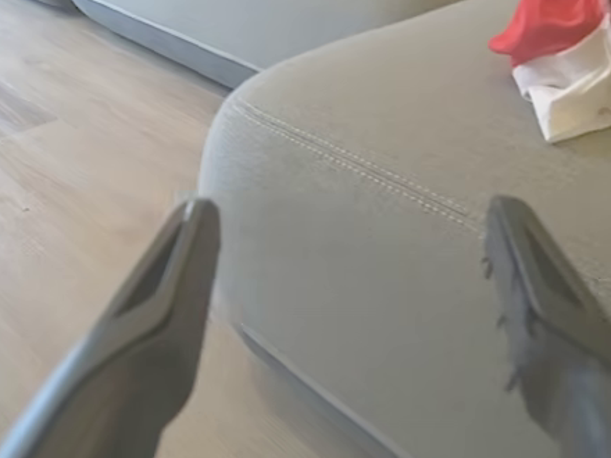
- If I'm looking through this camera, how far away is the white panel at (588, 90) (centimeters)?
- I'd estimate 45.2 centimeters.
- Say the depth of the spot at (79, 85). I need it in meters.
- That's 1.350 meters.
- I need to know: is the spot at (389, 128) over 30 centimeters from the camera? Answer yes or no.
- Yes
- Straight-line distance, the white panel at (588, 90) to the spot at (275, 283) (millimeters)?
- roughly 307 millimeters
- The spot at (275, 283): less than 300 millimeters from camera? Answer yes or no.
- No
